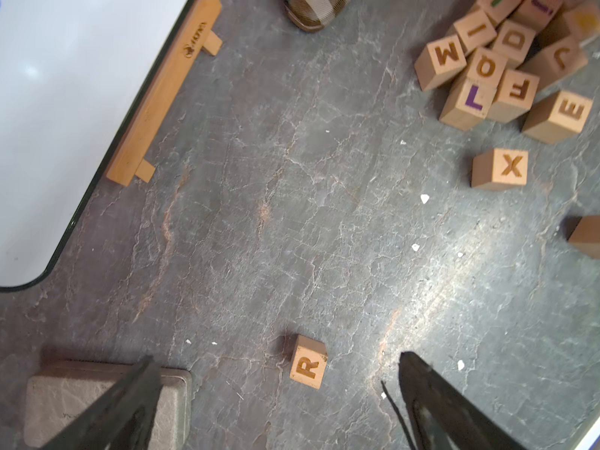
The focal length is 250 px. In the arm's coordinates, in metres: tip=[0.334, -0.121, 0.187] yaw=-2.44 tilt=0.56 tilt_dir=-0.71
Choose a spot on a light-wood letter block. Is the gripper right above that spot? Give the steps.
Light-wood letter block: pixel (310, 350)
Spot straight below the gripper: (296, 288)
Gap right in the picture ≈ 0.013 m
Gap up in the picture ≈ -0.051 m
Picture right, in the arm's axes = (cos(yaw), sin(yaw)) = (cos(-2.44), sin(-2.44)) = (-0.764, -0.645)
Picture up, in the arm's axes = (-sin(yaw), cos(yaw)) = (0.645, -0.764)
Move = gap right * picture right + gap up * picture up = 0.013 * (-0.764, -0.645) + (-0.051) * (0.645, -0.764) = (-0.043, 0.031) m
Goal = tip + move = (0.334, -0.121) + (-0.043, 0.031) = (0.291, -0.090) m
Distance to move = sqrt((-0.043)^2 + 0.031^2) = 0.053 m
Lined up (within 0.02 m)? 0.053 >= 0.02, so no
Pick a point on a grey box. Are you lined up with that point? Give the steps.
Grey box: pixel (65, 388)
Spot straight below the gripper: (296, 288)
Gap right in the picture ≈ -0.231 m
Gap up in the picture ≈ -0.089 m
Picture right, in the arm's axes = (cos(yaw), sin(yaw)) = (cos(-2.44), sin(-2.44)) = (-0.764, -0.645)
Picture up, in the arm's axes = (-sin(yaw), cos(yaw)) = (0.645, -0.764)
Move = gap right * picture right + gap up * picture up = -0.231 * (-0.764, -0.645) + (-0.089) * (0.645, -0.764) = (0.119, 0.217) m
Goal = tip + move = (0.334, -0.121) + (0.119, 0.217) = (0.453, 0.096) m
Distance to move = sqrt(0.119^2 + 0.217^2) = 0.247 m
Lined up (within 0.02 m)? 0.247 >= 0.02, so no
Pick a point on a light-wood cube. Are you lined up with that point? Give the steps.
Light-wood cube: pixel (558, 116)
Spot straight below the gripper: (296, 288)
Gap right in the picture ≈ 0.244 m
Gap up in the picture ≈ 0.151 m
Picture right, in the arm's axes = (cos(yaw), sin(yaw)) = (cos(-2.44), sin(-2.44)) = (-0.764, -0.645)
Picture up, in the arm's axes = (-sin(yaw), cos(yaw)) = (0.645, -0.764)
Move = gap right * picture right + gap up * picture up = 0.244 * (-0.764, -0.645) + 0.151 * (0.645, -0.764) = (-0.089, -0.273) m
Goal = tip + move = (0.334, -0.121) + (-0.089, -0.273) = (0.245, -0.394) m
Distance to move = sqrt((-0.089)^2 + (-0.273)^2) = 0.287 m
Lined up (within 0.02 m)? 0.287 >= 0.02, so no
